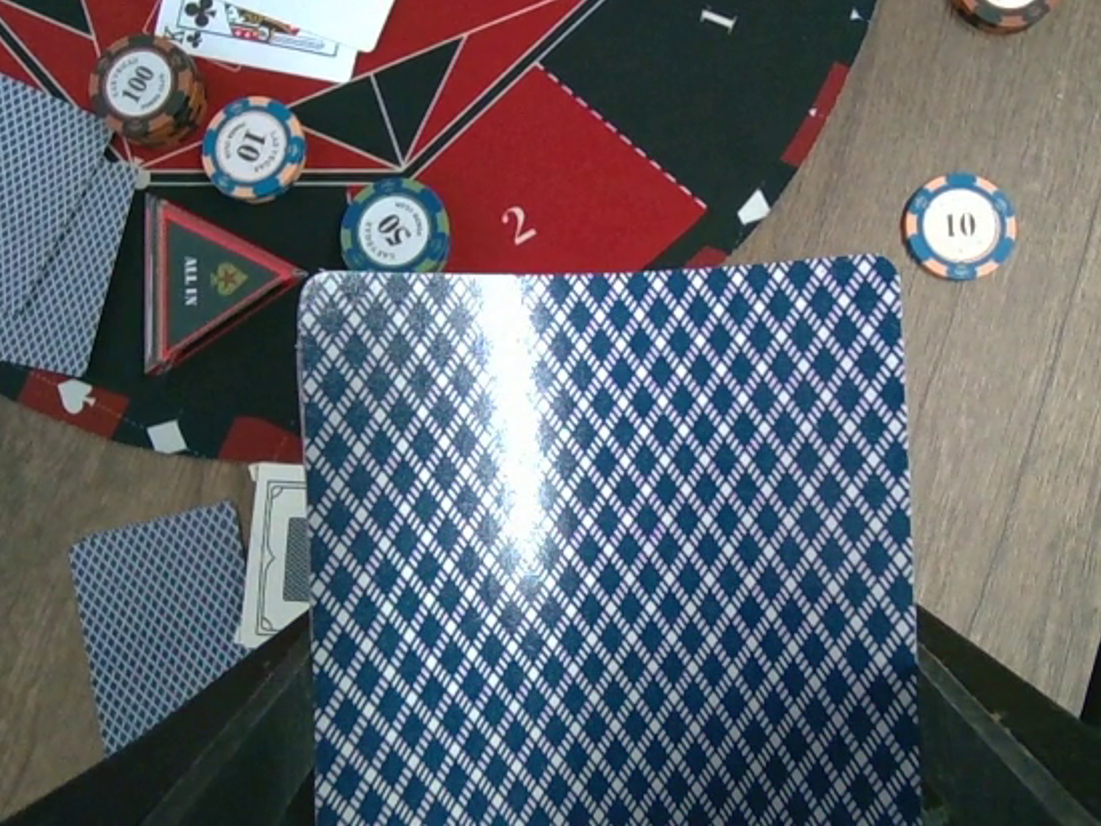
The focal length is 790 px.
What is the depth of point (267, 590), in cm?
27.3
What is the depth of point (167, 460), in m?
0.300
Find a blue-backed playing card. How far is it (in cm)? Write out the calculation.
Pixel: (604, 546)
Endpoints: (314, 560), (911, 539)
Apparent size = sqrt((911 - 314)^2 + (560 - 539)^2) = 597 px
Actual size ≈ 5.6 cm
Depth = focal length * actual size / apparent size = 790 * 5.6 / 597 = 7.4 cm
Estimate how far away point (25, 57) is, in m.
0.319
